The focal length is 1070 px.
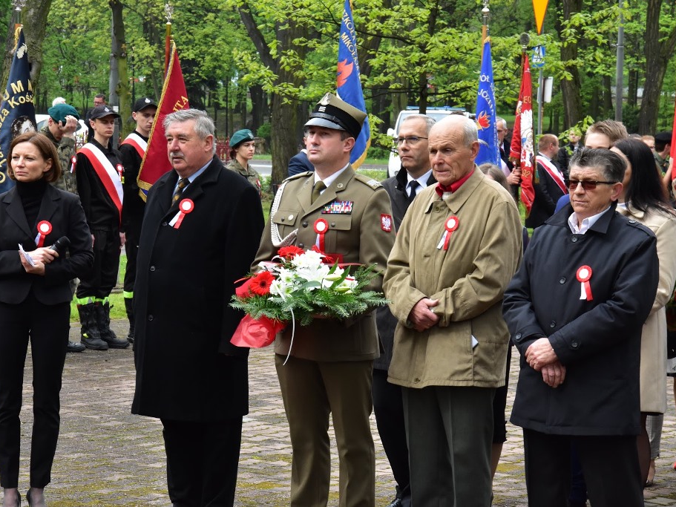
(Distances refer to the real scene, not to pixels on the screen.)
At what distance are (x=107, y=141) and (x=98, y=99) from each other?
18.5 meters

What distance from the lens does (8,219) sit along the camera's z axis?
20.7ft

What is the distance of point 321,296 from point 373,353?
68 centimetres

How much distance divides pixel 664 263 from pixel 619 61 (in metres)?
33.4

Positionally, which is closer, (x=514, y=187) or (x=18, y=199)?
(x=18, y=199)

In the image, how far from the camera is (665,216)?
18.9 ft

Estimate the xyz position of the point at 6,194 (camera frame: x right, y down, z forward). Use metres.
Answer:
(-1.98, -0.35, 6.40)

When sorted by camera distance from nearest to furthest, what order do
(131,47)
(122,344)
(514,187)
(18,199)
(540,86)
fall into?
(18,199), (122,344), (514,187), (540,86), (131,47)

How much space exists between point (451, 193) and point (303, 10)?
41.6ft

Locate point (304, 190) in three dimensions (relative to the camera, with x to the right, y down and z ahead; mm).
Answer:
(-175, -331, 5641)

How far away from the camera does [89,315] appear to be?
11.5 m

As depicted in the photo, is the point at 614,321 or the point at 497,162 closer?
the point at 614,321

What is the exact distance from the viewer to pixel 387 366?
604 centimetres

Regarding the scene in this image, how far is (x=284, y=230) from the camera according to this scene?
18.2 ft

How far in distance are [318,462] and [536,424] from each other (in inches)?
51.3

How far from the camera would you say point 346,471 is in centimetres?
552

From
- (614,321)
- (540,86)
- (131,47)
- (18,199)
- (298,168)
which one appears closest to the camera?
(614,321)

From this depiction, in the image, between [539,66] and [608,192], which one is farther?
[539,66]

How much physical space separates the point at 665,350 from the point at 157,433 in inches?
153

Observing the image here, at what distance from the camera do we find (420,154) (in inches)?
242

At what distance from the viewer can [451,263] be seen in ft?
17.0

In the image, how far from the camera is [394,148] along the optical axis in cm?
1738

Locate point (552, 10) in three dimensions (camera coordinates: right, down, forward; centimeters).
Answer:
(821, -929, 4113)
